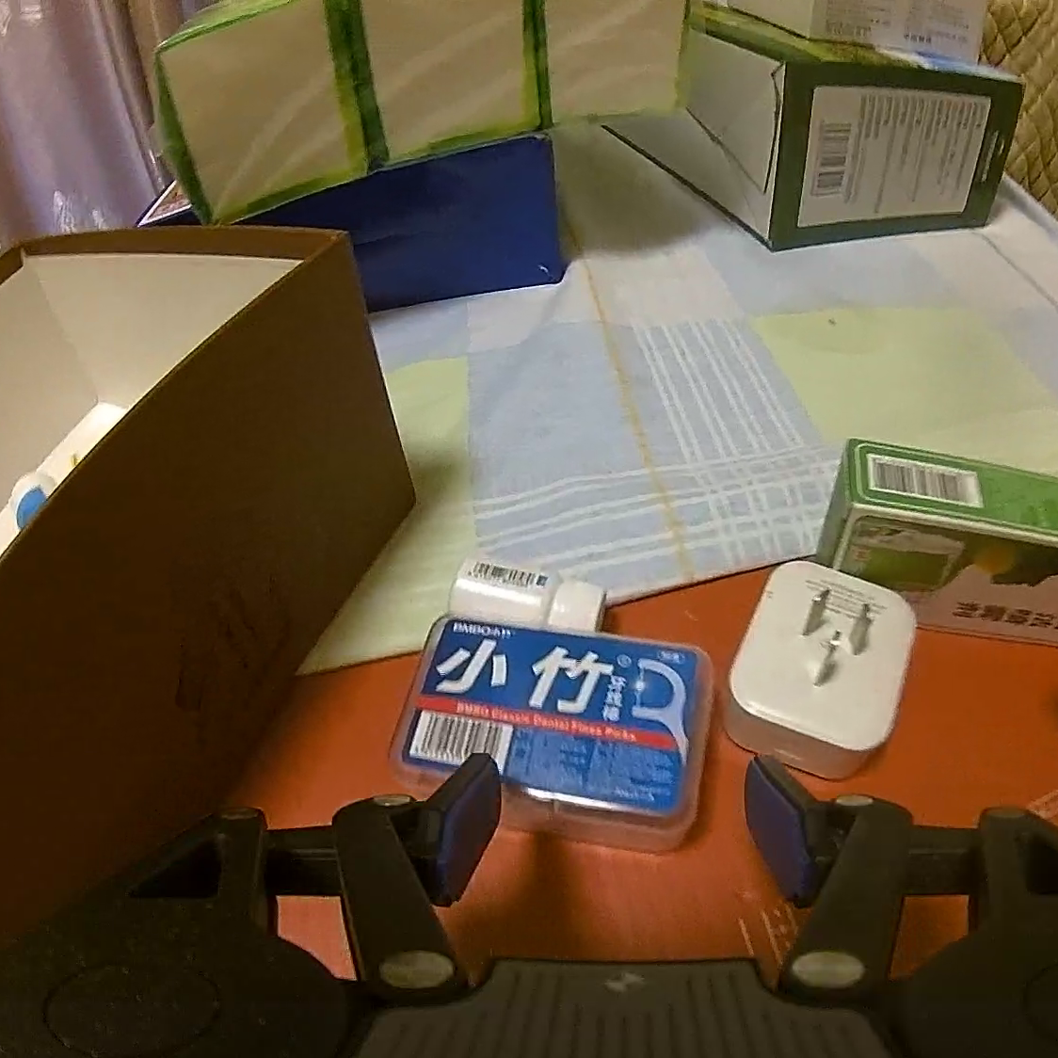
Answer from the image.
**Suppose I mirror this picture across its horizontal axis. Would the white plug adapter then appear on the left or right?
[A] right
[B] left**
A

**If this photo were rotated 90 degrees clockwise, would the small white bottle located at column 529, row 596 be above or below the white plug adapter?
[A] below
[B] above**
B

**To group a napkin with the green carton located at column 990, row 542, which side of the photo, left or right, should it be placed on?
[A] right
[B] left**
A

